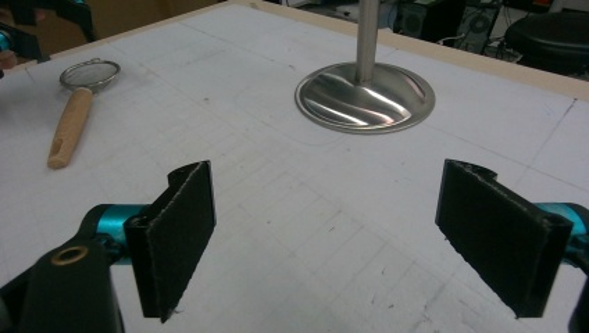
Work out how much farther the point at (489, 35) lies from the camera than the point at (175, 88) does. Use inches. 43.7
I'd like the distance from the camera to the point at (492, 86). Use inches. 12.5
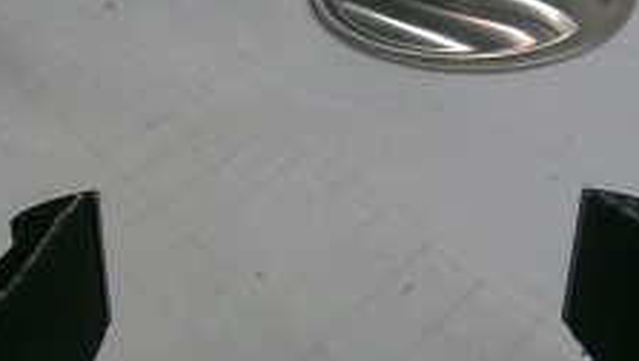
Work out how much farther the point at (514, 330) lies from the camera than the point at (75, 216) does. Use inches. 3.3
I'd like the distance from the camera to the point at (408, 253). Use inches. 7.5
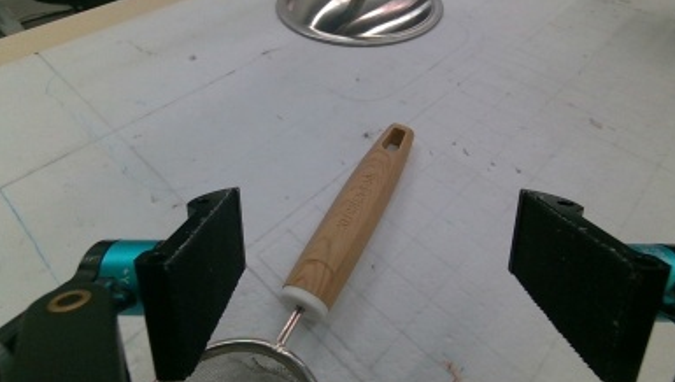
Work out how much farther the point at (435, 37) lies from the camera than the point at (672, 209) does. Use inches. 4.4
I'd like the distance from the camera to the point at (509, 198). Use inches. 8.0
